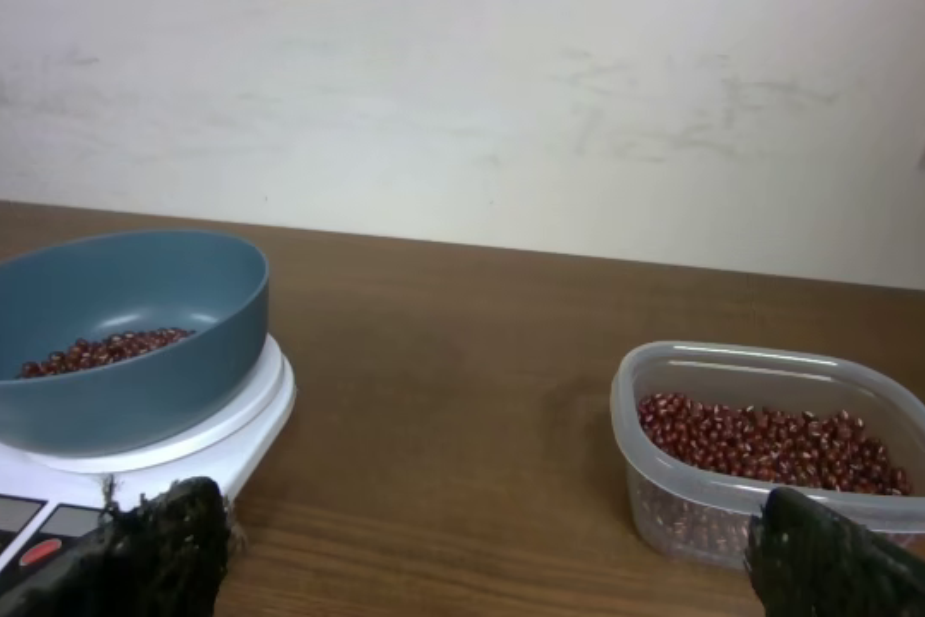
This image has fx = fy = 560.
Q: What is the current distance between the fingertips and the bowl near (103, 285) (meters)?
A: Around 0.371 meters, I'd say.
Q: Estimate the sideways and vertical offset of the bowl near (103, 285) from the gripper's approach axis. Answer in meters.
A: In the gripper frame, pointing the fingers straight at the bowl near (103, 285) calls for a shift of 0.258 meters to the left and 0.065 meters down.
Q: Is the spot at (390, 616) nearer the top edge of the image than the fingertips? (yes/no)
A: No.
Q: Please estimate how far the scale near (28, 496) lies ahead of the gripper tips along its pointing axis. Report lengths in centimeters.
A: Roughly 13.8 centimeters ahead of the tips.
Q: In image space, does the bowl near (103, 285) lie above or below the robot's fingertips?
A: In the photo, the bowl near (103, 285) is above the robot's fingertips.
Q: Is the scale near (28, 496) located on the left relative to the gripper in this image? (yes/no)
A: Yes.
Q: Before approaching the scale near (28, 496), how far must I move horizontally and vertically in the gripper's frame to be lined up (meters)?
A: It's 0.236 meters to the left and 0.129 meters down.
